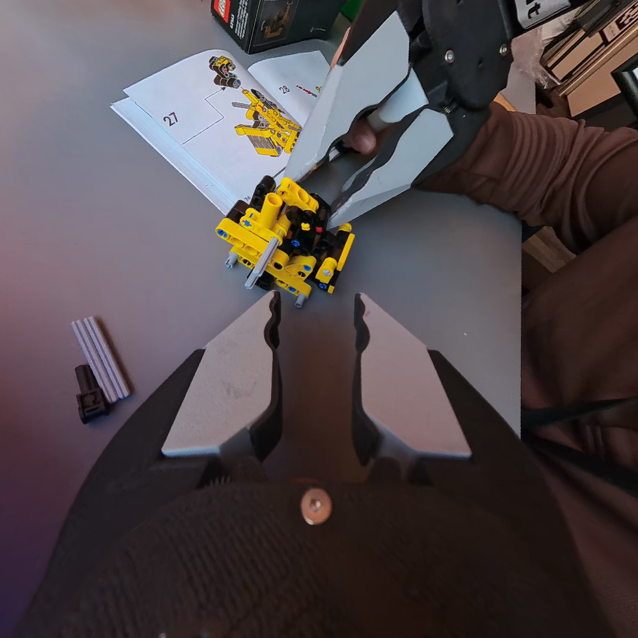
Between the surface at 361,265 and the surface at 389,302, the distance is 38 mm.
Comparing the surface at 361,265 with the surface at 359,558, the object at greater depth is the surface at 361,265.
The actual distance between the surface at 630,83 and the surface at 68,430 is close to 1020 mm.
In camera coordinates, the surface at 61,270 has a depth of 123 mm.
The distance separating the surface at 61,270 and the surface at 359,558 is roughly 161 mm.
Relative to the camera, the surface at 389,302 sits at a depth of 214 mm.
In camera coordinates, the surface at 630,83 has a depth of 555 mm.
